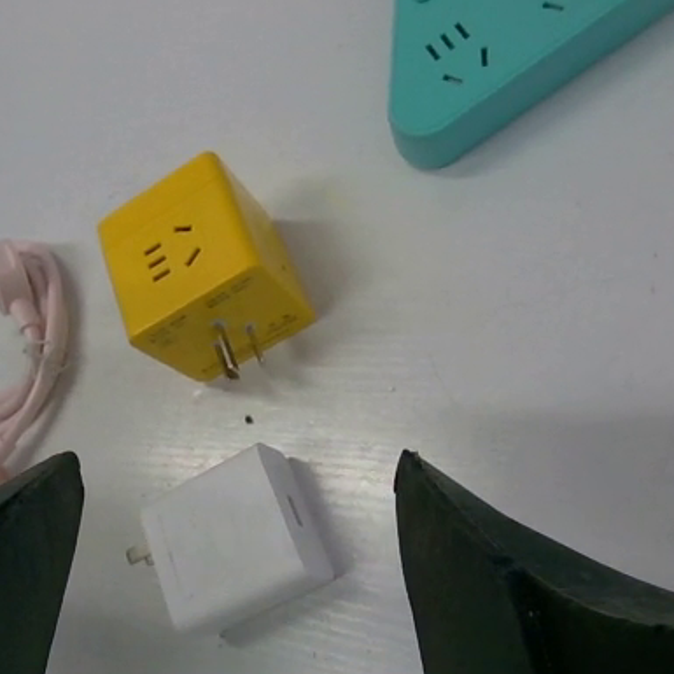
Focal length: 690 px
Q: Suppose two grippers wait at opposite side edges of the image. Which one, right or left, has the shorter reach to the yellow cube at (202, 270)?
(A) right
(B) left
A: B
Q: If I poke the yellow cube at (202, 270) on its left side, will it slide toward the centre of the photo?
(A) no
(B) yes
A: B
